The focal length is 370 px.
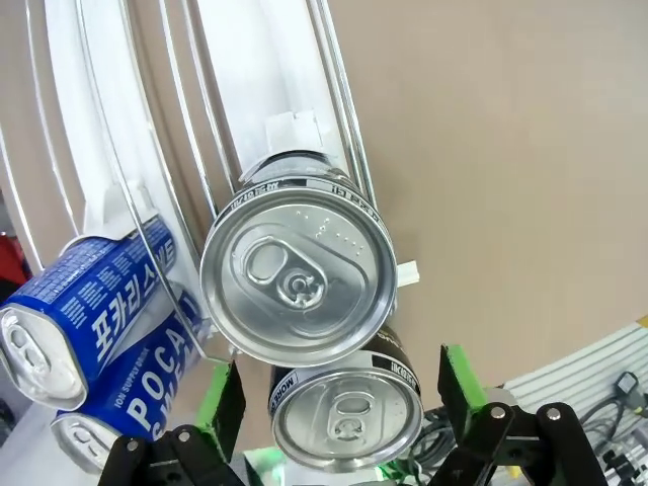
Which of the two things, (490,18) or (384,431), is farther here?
(490,18)

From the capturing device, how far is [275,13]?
0.634ft

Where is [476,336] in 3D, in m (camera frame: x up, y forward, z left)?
(-0.074, 0.288, -0.129)

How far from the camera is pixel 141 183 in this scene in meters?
0.221

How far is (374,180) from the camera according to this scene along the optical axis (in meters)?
0.238

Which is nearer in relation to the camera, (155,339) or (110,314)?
(110,314)

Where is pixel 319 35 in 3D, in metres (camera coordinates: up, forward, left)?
(0.132, 0.203, 0.003)

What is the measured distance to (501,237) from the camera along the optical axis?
25.8 cm

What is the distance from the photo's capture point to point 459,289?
270 millimetres

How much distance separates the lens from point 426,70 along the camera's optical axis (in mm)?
215

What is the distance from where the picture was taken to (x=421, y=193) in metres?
0.243

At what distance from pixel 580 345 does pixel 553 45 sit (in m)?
0.288

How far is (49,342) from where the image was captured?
4.23 inches

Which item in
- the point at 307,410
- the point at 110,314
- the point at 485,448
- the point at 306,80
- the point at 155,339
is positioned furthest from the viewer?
the point at 306,80

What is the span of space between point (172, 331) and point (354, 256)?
0.152 meters

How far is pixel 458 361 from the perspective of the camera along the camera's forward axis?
120mm

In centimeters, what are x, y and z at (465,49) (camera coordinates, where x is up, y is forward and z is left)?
(13.4, 21.0, -9.5)

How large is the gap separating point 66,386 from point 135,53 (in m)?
0.197

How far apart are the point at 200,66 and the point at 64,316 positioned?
0.551ft

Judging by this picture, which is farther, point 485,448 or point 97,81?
point 97,81

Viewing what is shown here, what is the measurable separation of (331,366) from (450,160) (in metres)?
0.177

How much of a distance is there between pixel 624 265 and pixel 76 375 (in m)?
0.426

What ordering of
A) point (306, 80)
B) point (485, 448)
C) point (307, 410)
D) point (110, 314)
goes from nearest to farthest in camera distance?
point (485, 448)
point (307, 410)
point (110, 314)
point (306, 80)
